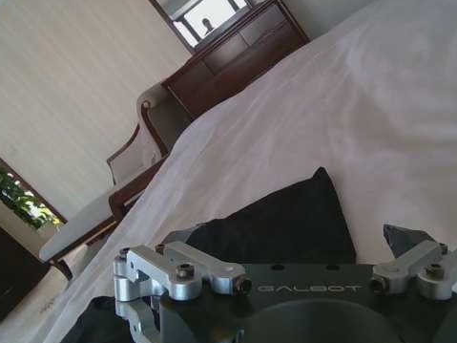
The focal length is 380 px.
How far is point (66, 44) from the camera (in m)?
3.38
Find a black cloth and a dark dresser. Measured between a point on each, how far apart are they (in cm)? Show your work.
Black cloth: pixel (296, 225), depth ≈ 36.7 cm
Dark dresser: pixel (266, 33), depth ≈ 281.8 cm
Gap across the image ≈ 93.3 cm
Depth gap = 281.8 − 36.7 = 245.1 cm
Straight-line distance = √(gap across the image² + depth gap²) = √(93.3² + 245.1²) = 262.3 cm
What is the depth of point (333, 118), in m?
0.52
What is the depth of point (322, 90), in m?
0.67
